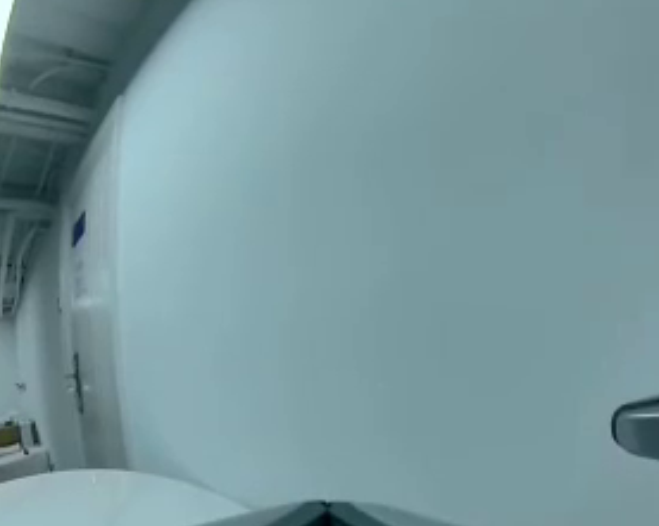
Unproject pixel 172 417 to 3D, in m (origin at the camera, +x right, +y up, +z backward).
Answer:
(-0.406, -0.388, -0.819)

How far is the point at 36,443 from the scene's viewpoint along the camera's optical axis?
9.725 ft

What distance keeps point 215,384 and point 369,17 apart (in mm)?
727

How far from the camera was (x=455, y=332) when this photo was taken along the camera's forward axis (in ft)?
1.326

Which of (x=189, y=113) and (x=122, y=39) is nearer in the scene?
(x=189, y=113)

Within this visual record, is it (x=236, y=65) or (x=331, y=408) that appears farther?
(x=236, y=65)

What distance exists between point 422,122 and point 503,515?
0.495m

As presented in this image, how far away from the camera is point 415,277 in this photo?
17.59 inches

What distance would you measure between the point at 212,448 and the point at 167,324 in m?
0.334

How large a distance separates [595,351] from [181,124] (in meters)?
0.974

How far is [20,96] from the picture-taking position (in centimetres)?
126.1

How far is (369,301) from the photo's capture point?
1.591ft

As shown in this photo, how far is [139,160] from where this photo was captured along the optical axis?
3.491ft

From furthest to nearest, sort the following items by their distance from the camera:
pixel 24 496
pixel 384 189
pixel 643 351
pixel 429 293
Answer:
pixel 24 496, pixel 384 189, pixel 429 293, pixel 643 351

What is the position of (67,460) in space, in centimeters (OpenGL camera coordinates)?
(-183.9, -131.2, -192.1)

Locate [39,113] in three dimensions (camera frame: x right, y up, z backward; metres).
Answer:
(-1.351, 0.762, -1.410)

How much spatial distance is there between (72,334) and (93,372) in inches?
18.16

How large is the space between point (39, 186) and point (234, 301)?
2.297 m

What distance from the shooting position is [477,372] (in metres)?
0.381

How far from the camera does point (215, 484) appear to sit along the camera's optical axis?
0.684 m

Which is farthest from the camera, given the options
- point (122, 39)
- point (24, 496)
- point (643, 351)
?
point (122, 39)

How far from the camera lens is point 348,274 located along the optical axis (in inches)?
20.15

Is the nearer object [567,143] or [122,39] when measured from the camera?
[567,143]
